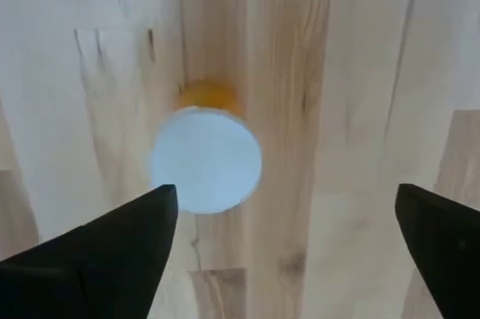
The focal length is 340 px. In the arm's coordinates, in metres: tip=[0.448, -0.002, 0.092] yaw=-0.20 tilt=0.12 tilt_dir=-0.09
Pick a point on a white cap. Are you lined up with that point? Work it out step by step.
White cap: at (204, 159)
Going straight down, the gripper lands at: (258, 120)
Gap right in the picture ≈ -0.028 m
Gap up in the picture ≈ 0.004 m
Picture right, in the arm's axes = (cos(yaw), sin(yaw)) = (cos(-0.20), sin(-0.20)) = (0.980, -0.199)
Picture up, in the arm's axes = (-sin(yaw), cos(yaw)) = (0.199, 0.980)
Move = gap right · picture right + gap up · picture up = -0.028 · (0.980, -0.199) + 0.004 · (0.199, 0.980) = (-0.027, 0.009) m
New position = tip + move = (0.448, -0.002) + (-0.027, 0.009) = (0.421, 0.007) m
Length of the move = √((-0.027)² + 0.009²) = 0.028 m
Lined up (within 0.02 m)? 0.028 ≥ 0.02, so no
